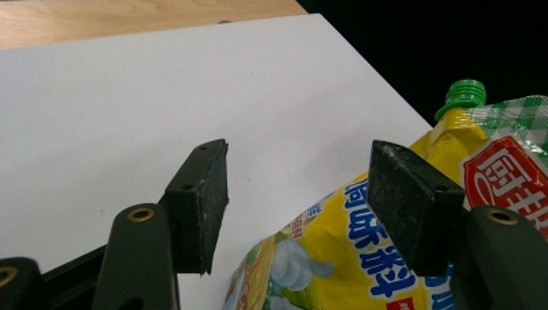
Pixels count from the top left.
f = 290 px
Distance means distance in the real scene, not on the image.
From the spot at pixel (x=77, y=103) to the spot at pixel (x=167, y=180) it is 9.5 centimeters.
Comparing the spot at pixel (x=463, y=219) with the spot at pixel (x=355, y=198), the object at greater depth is the spot at pixel (x=355, y=198).
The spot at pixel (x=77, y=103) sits 23.4 centimeters from the camera.
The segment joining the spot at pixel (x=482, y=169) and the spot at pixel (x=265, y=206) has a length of 18.4 centimeters.
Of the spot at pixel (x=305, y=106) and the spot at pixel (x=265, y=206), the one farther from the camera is the spot at pixel (x=305, y=106).
